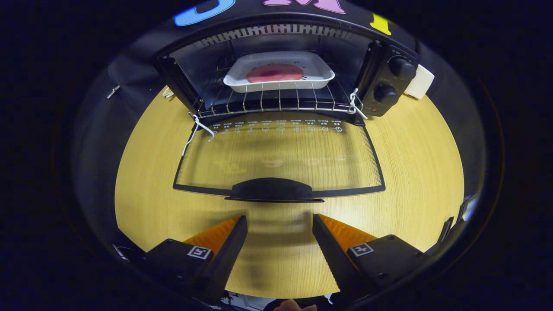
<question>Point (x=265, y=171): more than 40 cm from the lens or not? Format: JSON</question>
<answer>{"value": false}</answer>
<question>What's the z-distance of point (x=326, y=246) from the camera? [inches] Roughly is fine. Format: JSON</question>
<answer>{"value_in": 4}</answer>
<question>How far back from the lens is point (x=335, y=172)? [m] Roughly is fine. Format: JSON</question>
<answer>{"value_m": 0.18}</answer>
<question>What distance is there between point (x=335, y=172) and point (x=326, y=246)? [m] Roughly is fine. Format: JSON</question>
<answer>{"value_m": 0.11}</answer>
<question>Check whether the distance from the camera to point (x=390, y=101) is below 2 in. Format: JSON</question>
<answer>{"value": false}</answer>
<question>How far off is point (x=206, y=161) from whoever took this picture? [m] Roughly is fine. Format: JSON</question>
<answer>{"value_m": 0.20}</answer>
